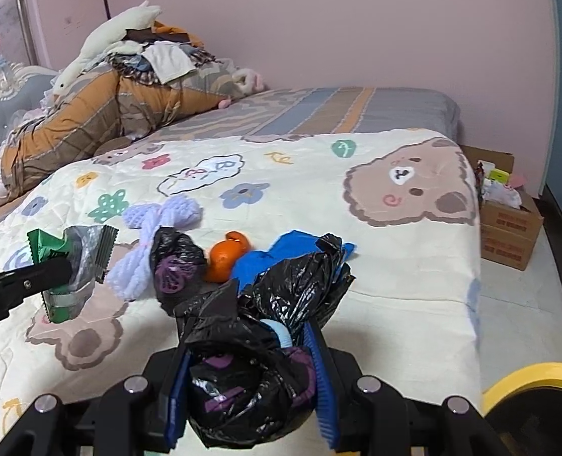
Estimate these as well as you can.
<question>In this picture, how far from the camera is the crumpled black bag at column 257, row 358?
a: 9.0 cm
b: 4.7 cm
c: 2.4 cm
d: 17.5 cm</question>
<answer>a</answer>
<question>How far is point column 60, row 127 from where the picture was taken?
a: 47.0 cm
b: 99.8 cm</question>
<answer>b</answer>
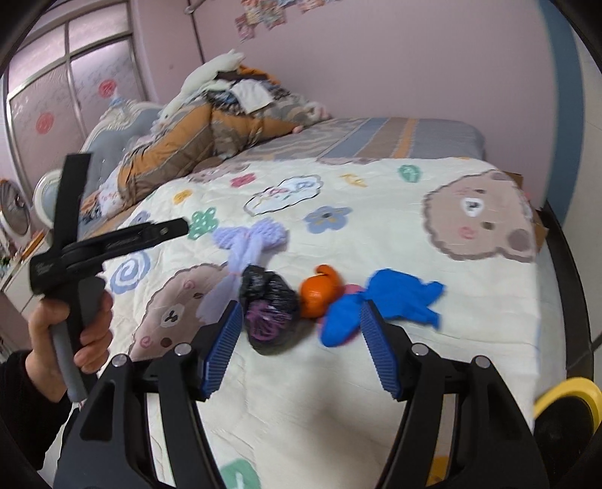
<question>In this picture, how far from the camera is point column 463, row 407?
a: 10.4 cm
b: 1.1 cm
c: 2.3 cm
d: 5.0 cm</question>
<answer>d</answer>
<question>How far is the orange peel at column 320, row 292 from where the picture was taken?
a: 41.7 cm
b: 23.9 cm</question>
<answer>b</answer>
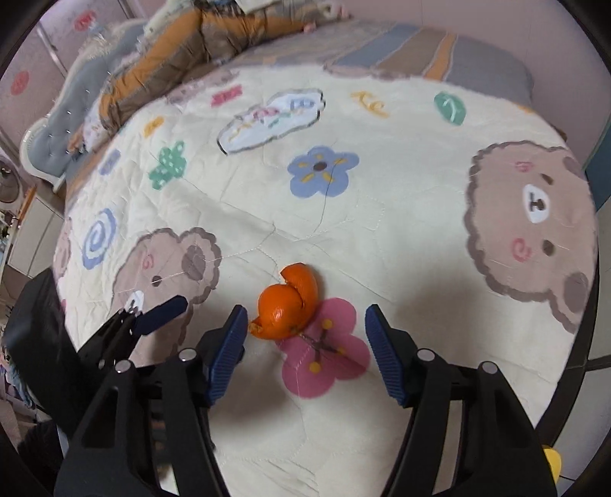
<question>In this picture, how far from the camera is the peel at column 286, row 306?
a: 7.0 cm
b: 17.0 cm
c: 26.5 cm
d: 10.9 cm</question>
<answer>b</answer>
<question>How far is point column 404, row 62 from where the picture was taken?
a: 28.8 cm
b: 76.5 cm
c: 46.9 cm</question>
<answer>c</answer>
